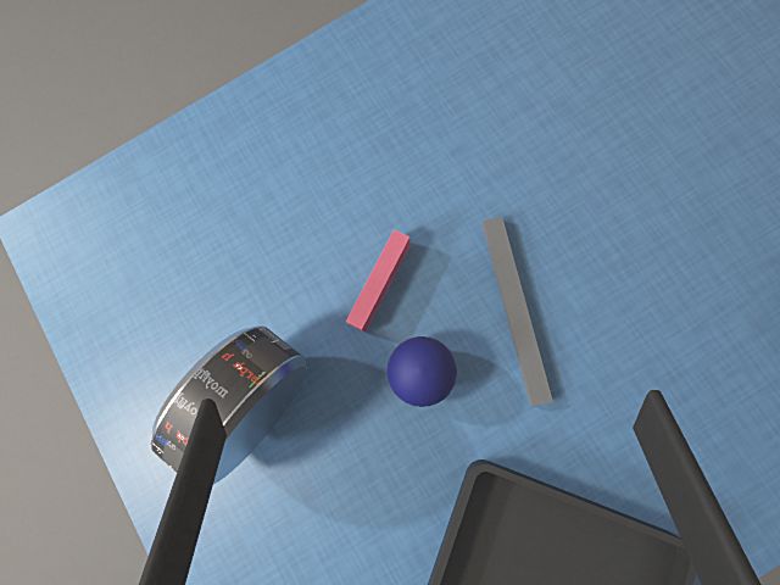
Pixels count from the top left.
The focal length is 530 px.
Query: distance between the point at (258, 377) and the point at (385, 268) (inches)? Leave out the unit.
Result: 4.0
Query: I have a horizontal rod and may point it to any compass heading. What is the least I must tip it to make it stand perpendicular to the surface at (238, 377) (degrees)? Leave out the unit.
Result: 62
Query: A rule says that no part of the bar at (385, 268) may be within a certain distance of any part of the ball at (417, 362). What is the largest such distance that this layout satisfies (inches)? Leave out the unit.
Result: 0.9
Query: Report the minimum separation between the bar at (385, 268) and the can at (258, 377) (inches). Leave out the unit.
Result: 1.3
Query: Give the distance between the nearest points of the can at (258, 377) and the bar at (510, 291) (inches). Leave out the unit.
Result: 4.8
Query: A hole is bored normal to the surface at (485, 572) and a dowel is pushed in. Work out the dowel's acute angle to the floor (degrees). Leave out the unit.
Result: 90
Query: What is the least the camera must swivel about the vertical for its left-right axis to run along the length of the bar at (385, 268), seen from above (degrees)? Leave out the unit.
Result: 63
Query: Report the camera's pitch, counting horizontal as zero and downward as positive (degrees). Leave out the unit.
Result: 79
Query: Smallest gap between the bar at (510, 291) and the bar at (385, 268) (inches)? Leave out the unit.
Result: 1.8
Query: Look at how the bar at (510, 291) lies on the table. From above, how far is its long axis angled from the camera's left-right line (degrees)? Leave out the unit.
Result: 77
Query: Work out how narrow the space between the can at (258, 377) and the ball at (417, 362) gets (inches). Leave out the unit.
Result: 1.8
